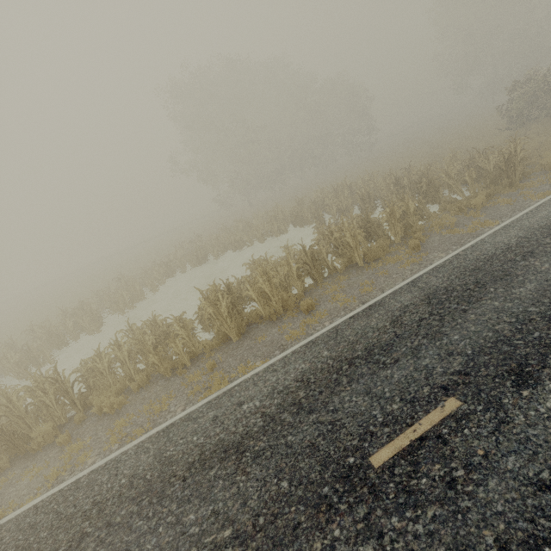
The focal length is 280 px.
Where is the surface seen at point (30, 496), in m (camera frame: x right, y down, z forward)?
(-5.65, 5.09, 6.36)

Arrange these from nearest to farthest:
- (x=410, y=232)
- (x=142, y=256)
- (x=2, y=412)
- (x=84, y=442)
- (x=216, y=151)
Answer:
(x=84, y=442) < (x=2, y=412) < (x=410, y=232) < (x=216, y=151) < (x=142, y=256)

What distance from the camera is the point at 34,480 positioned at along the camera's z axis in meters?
6.99

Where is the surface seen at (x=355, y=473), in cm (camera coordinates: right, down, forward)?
(120, 298, 415)

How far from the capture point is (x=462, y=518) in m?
3.29

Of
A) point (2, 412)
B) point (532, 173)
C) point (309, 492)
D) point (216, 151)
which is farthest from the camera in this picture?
point (216, 151)

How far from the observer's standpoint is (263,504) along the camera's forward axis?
4246 mm

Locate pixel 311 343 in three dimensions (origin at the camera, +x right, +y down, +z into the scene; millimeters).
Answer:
(965, 1848, 7438)

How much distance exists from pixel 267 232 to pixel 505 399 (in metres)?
18.6

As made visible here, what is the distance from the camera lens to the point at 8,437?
792 cm

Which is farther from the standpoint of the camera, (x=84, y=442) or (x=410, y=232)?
(x=410, y=232)

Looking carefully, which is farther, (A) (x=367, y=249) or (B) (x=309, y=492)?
(A) (x=367, y=249)

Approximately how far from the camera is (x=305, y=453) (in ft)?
15.5

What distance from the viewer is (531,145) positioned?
1516cm

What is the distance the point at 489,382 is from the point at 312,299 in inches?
232

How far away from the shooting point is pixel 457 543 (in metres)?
3.13

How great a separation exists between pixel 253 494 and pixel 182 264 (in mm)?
19359

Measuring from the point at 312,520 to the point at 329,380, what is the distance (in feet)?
8.20

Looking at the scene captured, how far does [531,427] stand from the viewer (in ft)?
12.6

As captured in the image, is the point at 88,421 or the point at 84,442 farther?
the point at 88,421

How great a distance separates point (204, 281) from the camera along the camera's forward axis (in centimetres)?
1959
